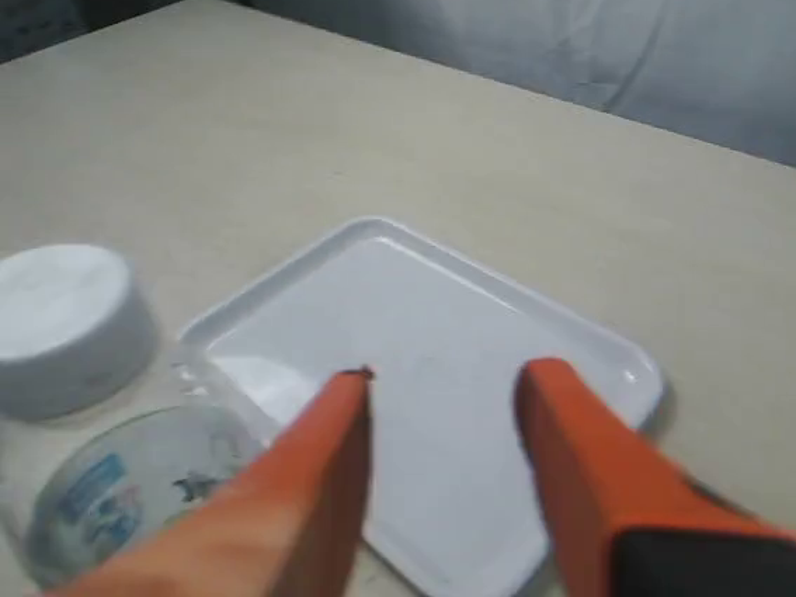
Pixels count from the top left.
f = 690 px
Question for the scene: gripper goes 70 cm ahead in its facing direction — is the tray @ (x=434, y=346) still beyond it? (Y/N)
N
For the next grasp on the bottle @ (x=76, y=401), shift left or shift right?
left
How far ahead of the fingertips, along the approach axis, is the bottle @ (x=76, y=401)? (in cm)
3.3 cm
